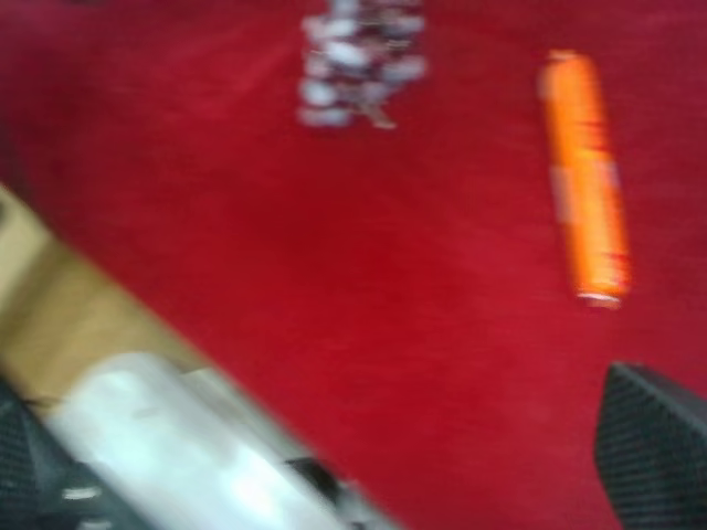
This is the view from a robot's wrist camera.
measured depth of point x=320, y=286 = 50.2 centimeters
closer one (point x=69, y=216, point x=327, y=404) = point x=327, y=404
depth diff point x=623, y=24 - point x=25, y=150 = -12.8 centimeters
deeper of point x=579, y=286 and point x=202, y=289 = point x=202, y=289
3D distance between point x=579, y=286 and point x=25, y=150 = 48.4 centimeters
